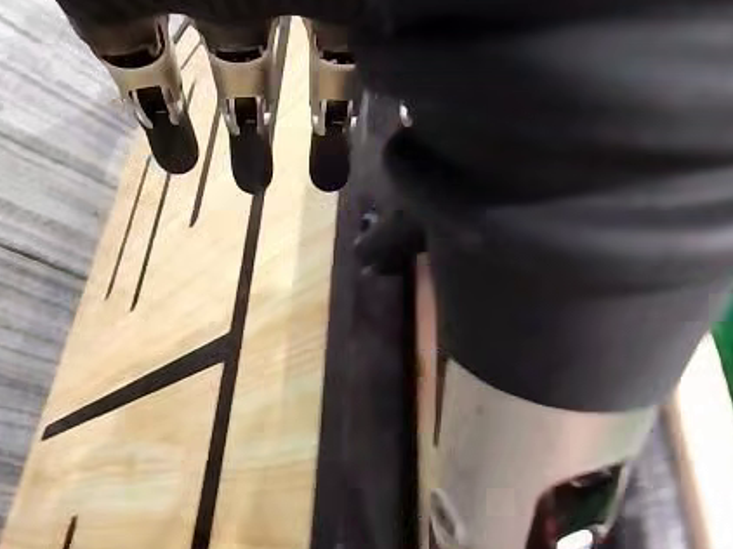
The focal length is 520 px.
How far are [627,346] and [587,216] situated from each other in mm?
20

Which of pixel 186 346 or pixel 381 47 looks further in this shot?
pixel 186 346

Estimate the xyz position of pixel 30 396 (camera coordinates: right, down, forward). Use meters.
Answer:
(-0.439, 0.160, 0.637)

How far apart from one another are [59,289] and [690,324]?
31.65 inches

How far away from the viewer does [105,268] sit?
2.018 feet

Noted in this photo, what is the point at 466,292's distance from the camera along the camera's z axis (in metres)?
0.073

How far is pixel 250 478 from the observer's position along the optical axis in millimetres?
241

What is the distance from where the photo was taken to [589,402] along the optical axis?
2.96 inches

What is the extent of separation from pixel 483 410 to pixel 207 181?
0.422 meters

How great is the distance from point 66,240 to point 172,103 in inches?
27.84

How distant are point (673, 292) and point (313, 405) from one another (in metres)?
0.184

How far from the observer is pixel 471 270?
7.0cm

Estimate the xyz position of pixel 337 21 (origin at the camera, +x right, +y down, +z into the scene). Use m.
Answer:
(-0.005, -0.040, 0.085)

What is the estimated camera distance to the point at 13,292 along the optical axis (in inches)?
26.17

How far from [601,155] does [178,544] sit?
28.8 cm

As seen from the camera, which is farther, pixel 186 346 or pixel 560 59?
pixel 186 346

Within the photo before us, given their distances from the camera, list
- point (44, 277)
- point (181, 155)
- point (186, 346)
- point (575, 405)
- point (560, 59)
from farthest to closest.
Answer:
point (44, 277) > point (186, 346) > point (181, 155) > point (575, 405) > point (560, 59)

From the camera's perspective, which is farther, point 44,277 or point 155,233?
point 44,277

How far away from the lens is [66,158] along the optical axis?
78.8 cm

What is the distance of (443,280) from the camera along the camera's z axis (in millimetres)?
76

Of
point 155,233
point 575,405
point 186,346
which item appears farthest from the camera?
point 155,233

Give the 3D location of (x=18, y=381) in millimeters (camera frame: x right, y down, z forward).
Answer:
(-453, 138, 632)

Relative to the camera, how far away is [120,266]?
1.875 ft
